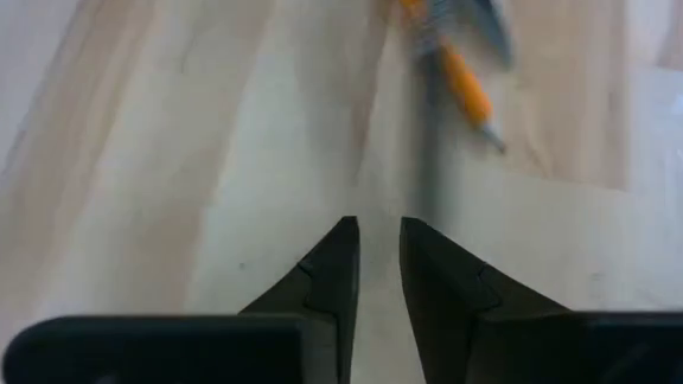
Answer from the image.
Compute the distance along the gripper's forward axis from the finger tips to the pencil located at (446, 61). Answer in cm. Roughly is fine.
Answer:
~5 centimetres
Within 3 centimetres, is the end effector aimed at the pencil located at (446, 61)?
Answer:
nope
